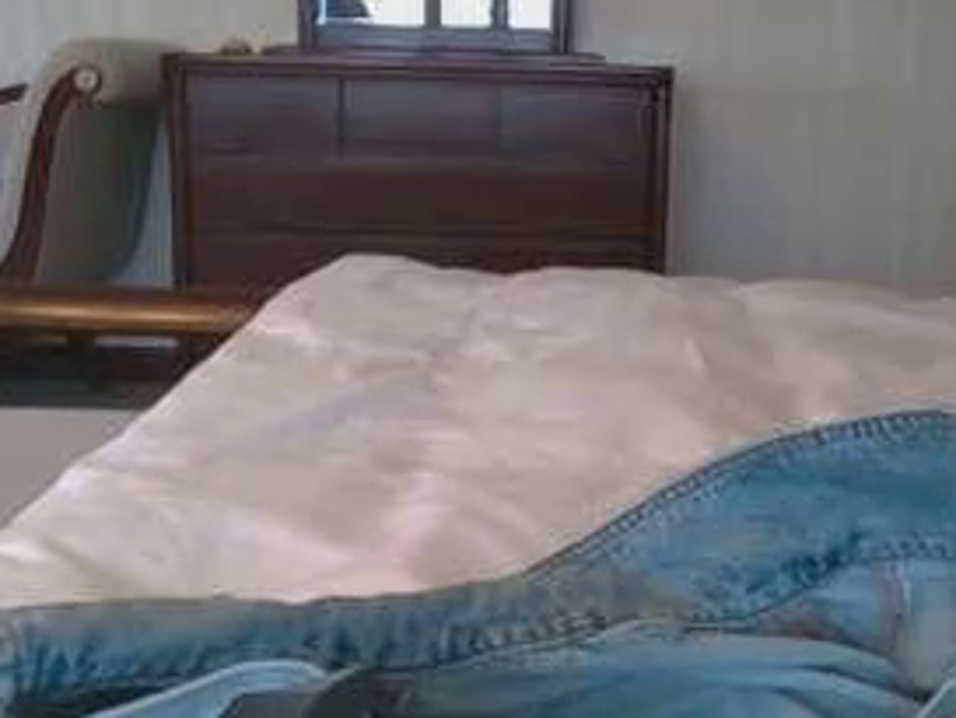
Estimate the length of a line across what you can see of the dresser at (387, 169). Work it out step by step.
Actual span ≈ 113.8 cm
Edges: (173, 178), (666, 159)
Span in the image = √((666 - 173)² + (178 - 159)²) = 493 px
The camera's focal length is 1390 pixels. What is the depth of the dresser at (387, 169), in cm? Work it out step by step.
Distance = focal length × actual span / span in the image = 1390 × 113.8 / 493 = 320.9 cm
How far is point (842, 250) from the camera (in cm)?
378.2
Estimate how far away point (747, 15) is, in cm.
363.5
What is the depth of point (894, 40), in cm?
366.8
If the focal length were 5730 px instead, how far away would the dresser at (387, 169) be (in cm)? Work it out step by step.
Distance = focal length × actual span / span in the image = 5730 × 113.8 / 493 = 1322.7 cm
